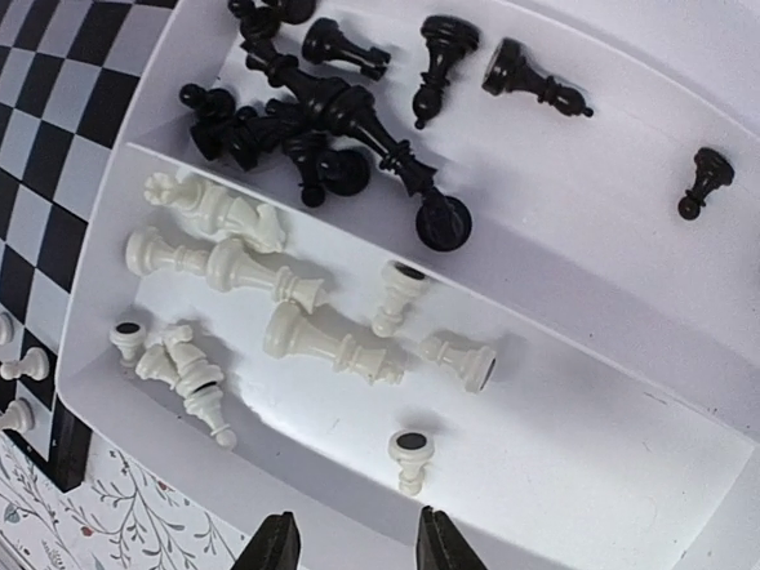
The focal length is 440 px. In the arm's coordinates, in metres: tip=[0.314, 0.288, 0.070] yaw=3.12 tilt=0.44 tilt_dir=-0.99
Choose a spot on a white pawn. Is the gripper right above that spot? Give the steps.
White pawn: pixel (474, 364)
Where the gripper would land: (390, 455)
Offset right in the image ≈ 0.026 m
Offset up in the image ≈ 0.031 m
Image right, in the arm's axes = (cos(yaw), sin(yaw)) = (cos(3.12), sin(3.12)) = (-1.000, 0.022)
Image up, in the arm's axes = (-sin(yaw), cos(yaw)) = (-0.022, -1.000)
Move = offset right · image right + offset up · image up = 0.026 · (-1.000, 0.022) + 0.031 · (-0.022, -1.000) = (-0.027, -0.030) m
Target = tip + move = (0.314, 0.288) + (-0.027, -0.030) = (0.287, 0.258) m
Length of the move = √((-0.027)² + (-0.030)²) = 0.040 m
Lined up (within 0.02 m)? 0.040 ≥ 0.02, so no
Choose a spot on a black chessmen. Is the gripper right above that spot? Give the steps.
Black chessmen: pixel (509, 74)
Where the gripper would land: (390, 455)
Offset right in the image ≈ 0.040 m
Offset up in the image ≈ 0.119 m
Image right, in the arm's axes = (cos(yaw), sin(yaw)) = (cos(3.12), sin(3.12)) = (-1.000, 0.022)
Image up, in the arm's axes = (-sin(yaw), cos(yaw)) = (-0.022, -1.000)
Move = offset right · image right + offset up · image up = 0.040 · (-1.000, 0.022) + 0.119 · (-0.022, -1.000) = (-0.043, -0.118) m
Target = tip + move = (0.314, 0.288) + (-0.043, -0.118) = (0.271, 0.170) m
Length of the move = √((-0.043)² + (-0.118)²) = 0.126 m
Lined up (within 0.02 m)? 0.126 ≥ 0.02, so no
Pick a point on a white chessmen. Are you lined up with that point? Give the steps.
White chessmen: pixel (210, 209)
Where the gripper would land: (390, 455)
Offset right in the image ≈ -0.058 m
Offset up in the image ≈ 0.082 m
Image right, in the arm's axes = (cos(yaw), sin(yaw)) = (cos(3.12), sin(3.12)) = (-1.000, 0.022)
Image up, in the arm's axes = (-sin(yaw), cos(yaw)) = (-0.022, -1.000)
Move = offset right · image right + offset up · image up = -0.058 · (-1.000, 0.022) + 0.082 · (-0.022, -1.000) = (0.056, -0.083) m
Target = tip + move = (0.314, 0.288) + (0.056, -0.083) = (0.370, 0.205) m
Length of the move = √(0.056² + (-0.083)²) = 0.100 m
Lined up (within 0.02 m)? 0.100 ≥ 0.02, so no
